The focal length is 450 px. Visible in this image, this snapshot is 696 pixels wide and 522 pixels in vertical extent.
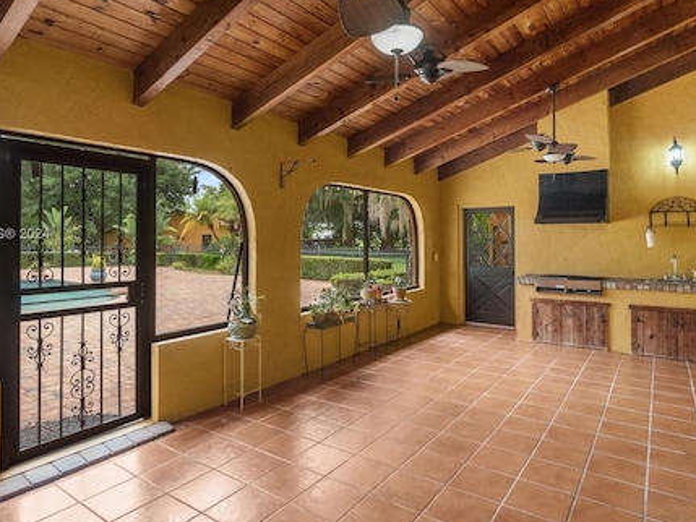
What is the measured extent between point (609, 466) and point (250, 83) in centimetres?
401

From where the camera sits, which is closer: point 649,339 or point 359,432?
point 359,432

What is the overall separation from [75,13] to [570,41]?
3.90 metres

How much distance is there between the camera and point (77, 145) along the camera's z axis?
3282mm

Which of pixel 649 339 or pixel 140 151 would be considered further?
pixel 649 339

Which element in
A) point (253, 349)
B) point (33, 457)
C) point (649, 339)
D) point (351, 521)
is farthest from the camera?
point (649, 339)

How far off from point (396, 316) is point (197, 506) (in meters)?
4.35

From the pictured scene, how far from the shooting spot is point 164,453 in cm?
330

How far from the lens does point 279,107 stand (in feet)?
14.7

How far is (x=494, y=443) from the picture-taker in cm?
336

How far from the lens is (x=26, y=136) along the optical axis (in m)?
3.02

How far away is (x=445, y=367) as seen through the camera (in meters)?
5.28

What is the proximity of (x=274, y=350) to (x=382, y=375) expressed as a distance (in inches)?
47.8

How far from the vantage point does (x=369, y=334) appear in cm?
626

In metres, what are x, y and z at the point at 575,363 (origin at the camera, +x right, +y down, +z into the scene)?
(2.71, 1.21, 5.34)

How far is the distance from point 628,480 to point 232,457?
2556mm

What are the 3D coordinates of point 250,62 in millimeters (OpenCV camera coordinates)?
(-789, -1635, 3619)

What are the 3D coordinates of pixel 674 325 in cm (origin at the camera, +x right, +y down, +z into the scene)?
(403, 77, 547)

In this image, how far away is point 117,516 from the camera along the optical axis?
2.58 meters

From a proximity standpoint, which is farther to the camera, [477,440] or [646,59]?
[646,59]

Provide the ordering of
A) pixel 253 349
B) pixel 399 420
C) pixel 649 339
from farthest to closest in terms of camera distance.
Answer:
1. pixel 649 339
2. pixel 253 349
3. pixel 399 420

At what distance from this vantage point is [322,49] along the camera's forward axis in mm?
3367

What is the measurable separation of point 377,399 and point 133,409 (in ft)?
6.80
